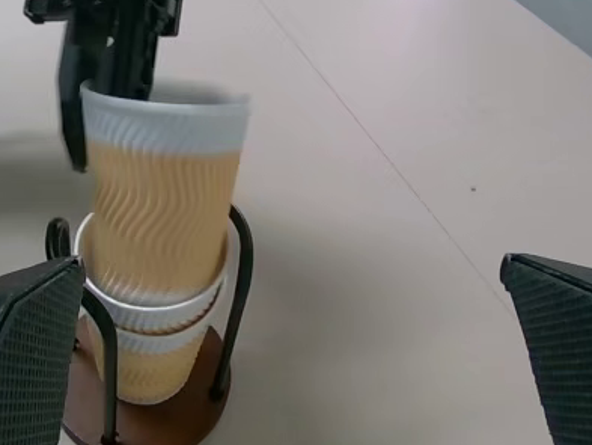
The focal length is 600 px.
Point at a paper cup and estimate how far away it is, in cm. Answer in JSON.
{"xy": [164, 153], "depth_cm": 22.0}
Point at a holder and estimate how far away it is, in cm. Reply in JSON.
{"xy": [113, 430], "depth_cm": 30.1}
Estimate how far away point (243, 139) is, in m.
0.24
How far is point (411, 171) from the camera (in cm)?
52.9
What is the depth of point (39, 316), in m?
0.08
